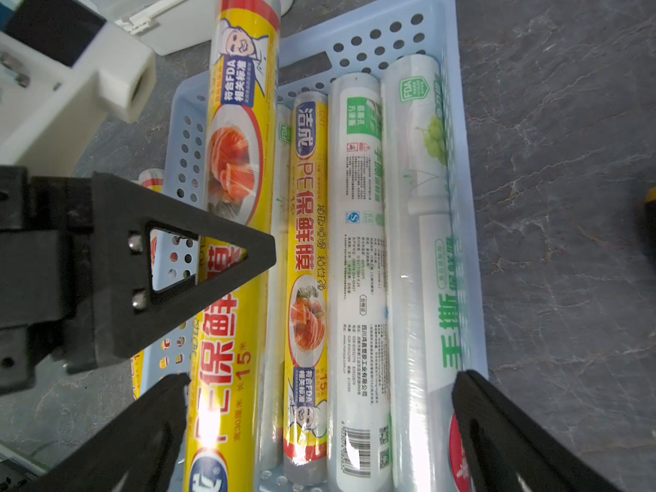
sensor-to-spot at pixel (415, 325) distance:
19.2 cm
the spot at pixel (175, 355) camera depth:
25.1 cm
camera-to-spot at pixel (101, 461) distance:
6.0 cm
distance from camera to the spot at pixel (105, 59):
12.2 cm
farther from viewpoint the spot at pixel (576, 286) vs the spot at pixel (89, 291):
the spot at pixel (576, 286)
